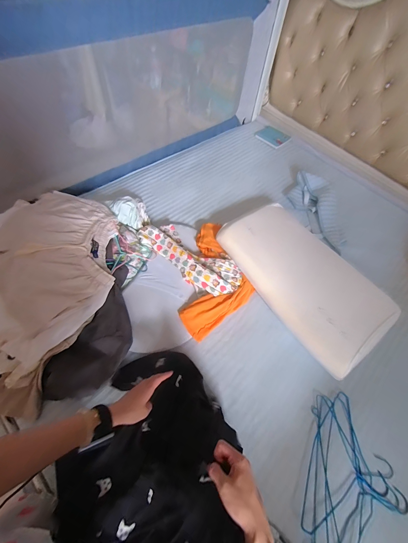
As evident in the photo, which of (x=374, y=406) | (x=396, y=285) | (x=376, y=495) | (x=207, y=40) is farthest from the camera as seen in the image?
(x=207, y=40)

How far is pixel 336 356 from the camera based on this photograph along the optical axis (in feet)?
2.709

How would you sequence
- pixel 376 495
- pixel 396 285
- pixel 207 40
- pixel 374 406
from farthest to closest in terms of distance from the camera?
1. pixel 207 40
2. pixel 396 285
3. pixel 374 406
4. pixel 376 495

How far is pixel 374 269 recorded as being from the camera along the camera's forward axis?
1.077m

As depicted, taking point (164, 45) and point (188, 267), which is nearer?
point (188, 267)

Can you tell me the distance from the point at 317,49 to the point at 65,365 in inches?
69.29

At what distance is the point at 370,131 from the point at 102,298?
148.3 centimetres

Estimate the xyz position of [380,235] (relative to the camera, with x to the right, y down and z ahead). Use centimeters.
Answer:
(77.2, -15.7, 109.1)

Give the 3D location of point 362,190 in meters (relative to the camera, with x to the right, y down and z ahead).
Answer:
(0.763, -0.388, 1.196)

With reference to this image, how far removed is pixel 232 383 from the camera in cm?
80.1

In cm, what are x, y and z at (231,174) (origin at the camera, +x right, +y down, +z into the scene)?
(14.7, -51.4, 131.8)

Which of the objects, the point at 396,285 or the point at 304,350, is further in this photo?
the point at 396,285

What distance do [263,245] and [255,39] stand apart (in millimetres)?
1088

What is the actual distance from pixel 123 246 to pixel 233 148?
0.913m

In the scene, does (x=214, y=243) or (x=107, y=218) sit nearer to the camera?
(x=107, y=218)

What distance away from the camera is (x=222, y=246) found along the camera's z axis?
3.206ft

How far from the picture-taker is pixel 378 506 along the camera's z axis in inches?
26.47

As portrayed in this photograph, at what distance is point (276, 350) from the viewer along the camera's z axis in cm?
86.8

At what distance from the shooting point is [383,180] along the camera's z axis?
4.125 ft

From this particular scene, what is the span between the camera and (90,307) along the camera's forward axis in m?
0.755

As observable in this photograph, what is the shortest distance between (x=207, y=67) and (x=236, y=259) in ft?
4.183

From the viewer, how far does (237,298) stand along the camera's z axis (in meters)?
0.877

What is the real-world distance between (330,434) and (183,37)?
2.172m
